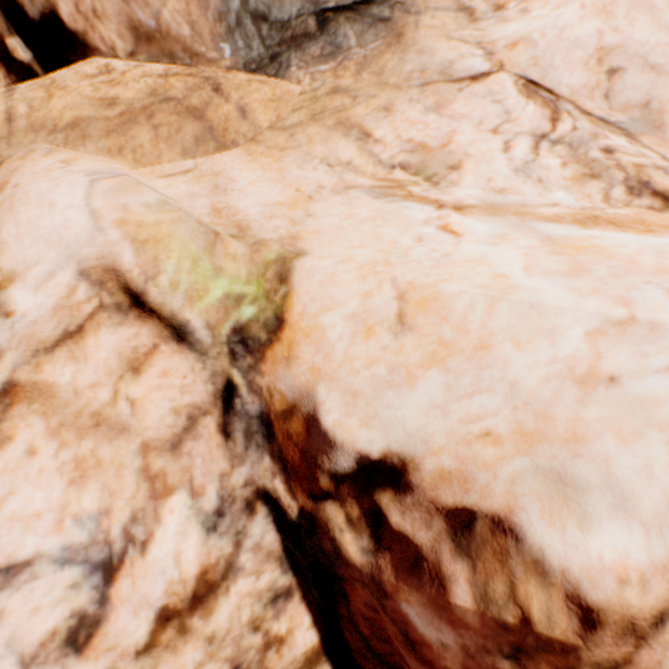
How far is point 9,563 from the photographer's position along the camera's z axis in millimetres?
4377

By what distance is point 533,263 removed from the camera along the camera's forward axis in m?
4.49

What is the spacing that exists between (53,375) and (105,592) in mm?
2152

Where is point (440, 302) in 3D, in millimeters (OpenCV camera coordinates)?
(951, -298, 4306)

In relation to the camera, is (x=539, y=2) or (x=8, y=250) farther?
(x=539, y=2)

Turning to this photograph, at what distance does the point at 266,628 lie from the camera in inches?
197

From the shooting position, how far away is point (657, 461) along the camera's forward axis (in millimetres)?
3340

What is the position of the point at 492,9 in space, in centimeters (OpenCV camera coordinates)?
(267, -553, 799)

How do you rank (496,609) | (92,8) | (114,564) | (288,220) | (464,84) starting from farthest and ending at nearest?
(92,8), (464,84), (288,220), (114,564), (496,609)

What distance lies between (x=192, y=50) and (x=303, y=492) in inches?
337

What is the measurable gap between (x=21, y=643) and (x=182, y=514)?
64.7 inches

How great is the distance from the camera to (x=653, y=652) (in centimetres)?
303

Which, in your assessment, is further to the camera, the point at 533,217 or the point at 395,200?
the point at 395,200

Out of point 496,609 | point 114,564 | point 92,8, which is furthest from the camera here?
point 92,8

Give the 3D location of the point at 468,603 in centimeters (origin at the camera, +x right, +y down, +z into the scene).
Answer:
(96, 194, 352)

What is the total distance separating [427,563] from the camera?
3862mm

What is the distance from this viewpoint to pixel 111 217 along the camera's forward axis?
5.08 meters

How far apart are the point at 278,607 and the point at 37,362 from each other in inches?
140

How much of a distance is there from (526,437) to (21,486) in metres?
4.61

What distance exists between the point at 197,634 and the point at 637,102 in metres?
8.50

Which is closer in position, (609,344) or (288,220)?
(609,344)

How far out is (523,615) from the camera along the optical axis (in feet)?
10.8

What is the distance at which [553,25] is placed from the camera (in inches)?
278
